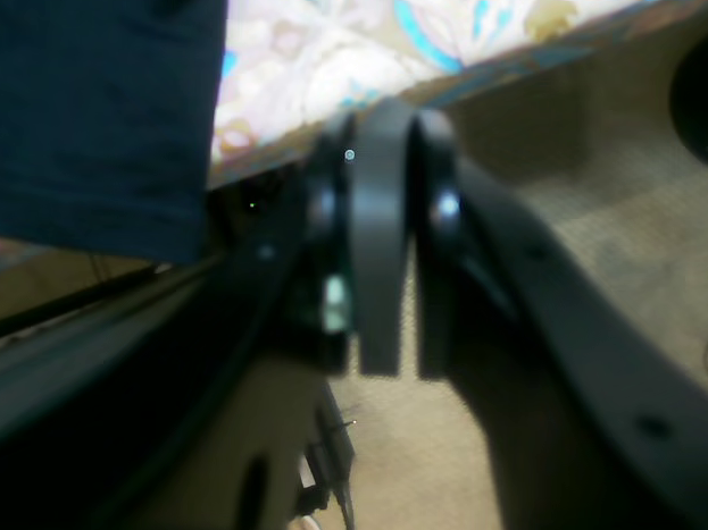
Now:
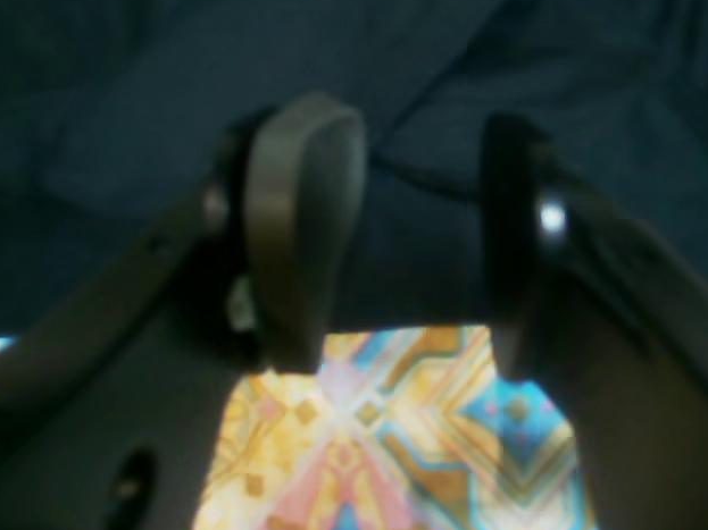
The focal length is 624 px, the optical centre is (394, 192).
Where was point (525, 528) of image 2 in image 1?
out of view
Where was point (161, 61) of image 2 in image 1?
out of view
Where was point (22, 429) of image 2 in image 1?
on the gripper
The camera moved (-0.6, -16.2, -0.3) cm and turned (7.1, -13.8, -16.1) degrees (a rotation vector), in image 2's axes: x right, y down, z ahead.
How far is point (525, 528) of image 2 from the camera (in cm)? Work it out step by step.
Match in image 1: out of view, so can't triangulate
Depth ≈ 19.9 cm
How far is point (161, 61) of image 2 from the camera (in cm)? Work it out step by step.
Match in image 1: out of view, so can't triangulate
Depth ≈ 25.3 cm
